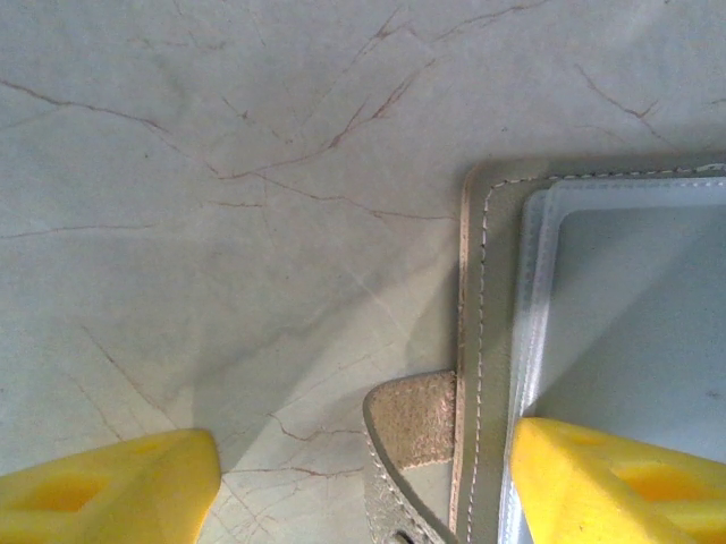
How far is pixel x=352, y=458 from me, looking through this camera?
Roughly 9.5cm from the viewpoint.
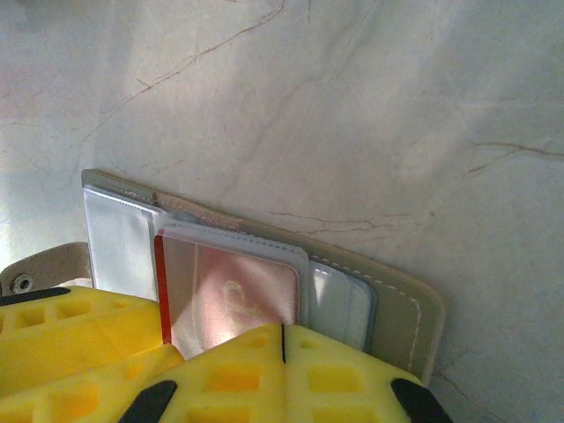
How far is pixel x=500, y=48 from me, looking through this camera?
Roughly 5.7cm from the viewpoint.
